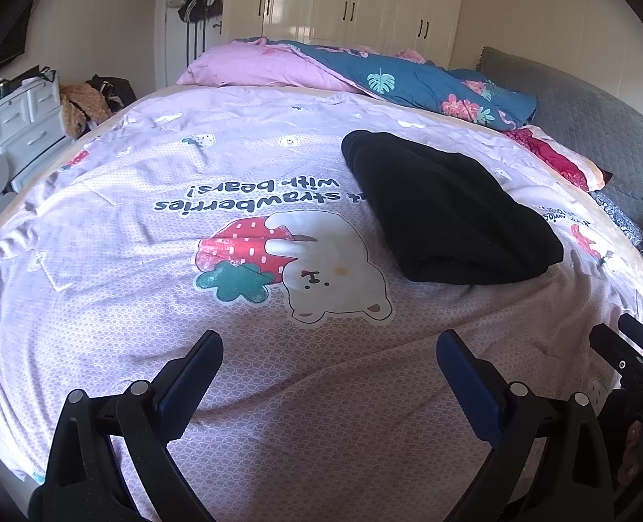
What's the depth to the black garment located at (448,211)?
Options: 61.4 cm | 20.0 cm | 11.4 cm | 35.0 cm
20.0 cm
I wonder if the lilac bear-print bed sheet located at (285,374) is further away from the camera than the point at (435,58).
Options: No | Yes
No
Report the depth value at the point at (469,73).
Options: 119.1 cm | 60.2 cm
119.1 cm
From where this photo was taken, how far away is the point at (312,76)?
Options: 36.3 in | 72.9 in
36.3 in
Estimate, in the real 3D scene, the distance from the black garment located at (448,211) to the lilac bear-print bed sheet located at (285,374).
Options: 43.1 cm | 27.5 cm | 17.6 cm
17.6 cm
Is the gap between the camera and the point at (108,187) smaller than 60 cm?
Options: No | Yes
Yes
